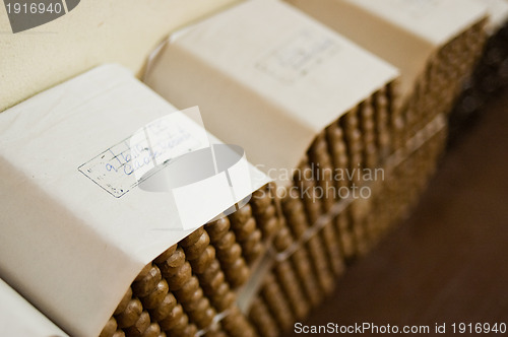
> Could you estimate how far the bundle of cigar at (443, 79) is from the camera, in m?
0.798m
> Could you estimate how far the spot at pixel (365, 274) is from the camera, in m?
0.898m
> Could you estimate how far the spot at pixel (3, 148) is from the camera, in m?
0.595m
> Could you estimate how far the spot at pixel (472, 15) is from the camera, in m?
0.770m
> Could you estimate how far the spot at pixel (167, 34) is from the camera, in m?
0.724m
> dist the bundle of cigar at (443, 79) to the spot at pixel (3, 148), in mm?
451mm
